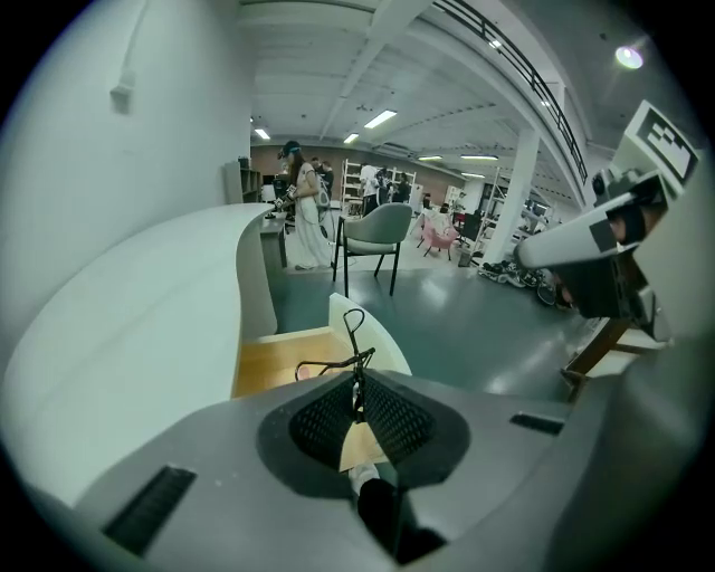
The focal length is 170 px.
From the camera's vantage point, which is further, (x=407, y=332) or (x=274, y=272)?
(x=274, y=272)

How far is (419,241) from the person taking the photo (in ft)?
12.887

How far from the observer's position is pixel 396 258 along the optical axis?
1.379 meters

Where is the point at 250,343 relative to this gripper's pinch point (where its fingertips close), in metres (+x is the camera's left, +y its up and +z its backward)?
(0.194, -0.047, -0.155)

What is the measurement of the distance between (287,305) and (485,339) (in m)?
1.625

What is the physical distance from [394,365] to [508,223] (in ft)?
10.305

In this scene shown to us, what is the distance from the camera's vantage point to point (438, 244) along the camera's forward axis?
10.586ft

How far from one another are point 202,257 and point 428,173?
6950mm

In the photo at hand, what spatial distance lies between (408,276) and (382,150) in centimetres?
544.4

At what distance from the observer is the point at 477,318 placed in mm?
1378

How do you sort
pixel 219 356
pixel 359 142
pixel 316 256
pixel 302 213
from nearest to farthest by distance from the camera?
pixel 219 356 < pixel 302 213 < pixel 316 256 < pixel 359 142

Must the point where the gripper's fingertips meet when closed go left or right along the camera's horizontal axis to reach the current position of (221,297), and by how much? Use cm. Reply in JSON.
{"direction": "left", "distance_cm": 15.7}

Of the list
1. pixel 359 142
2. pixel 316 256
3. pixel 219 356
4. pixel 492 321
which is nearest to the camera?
pixel 219 356

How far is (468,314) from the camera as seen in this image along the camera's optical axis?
1.424 meters

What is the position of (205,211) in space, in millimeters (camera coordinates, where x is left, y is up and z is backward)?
(702, 354, -594)

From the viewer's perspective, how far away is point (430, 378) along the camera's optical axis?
875 millimetres

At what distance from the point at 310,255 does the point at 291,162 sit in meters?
1.164

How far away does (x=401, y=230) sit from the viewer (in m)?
1.086

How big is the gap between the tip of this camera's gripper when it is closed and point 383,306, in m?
1.302

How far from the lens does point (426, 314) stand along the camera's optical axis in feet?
4.489

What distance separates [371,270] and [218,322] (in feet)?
5.965

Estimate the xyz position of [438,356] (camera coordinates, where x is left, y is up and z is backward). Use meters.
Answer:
(-0.551, -0.463, -1.010)

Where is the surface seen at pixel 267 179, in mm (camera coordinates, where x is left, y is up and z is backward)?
(2720, 3356, -4369)

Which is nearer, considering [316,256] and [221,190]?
[221,190]

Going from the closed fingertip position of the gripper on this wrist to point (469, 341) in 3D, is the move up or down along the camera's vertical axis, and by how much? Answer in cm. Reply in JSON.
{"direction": "down", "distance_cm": 36.9}

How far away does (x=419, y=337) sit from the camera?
114.0 centimetres

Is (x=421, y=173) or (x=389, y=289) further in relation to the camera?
(x=421, y=173)
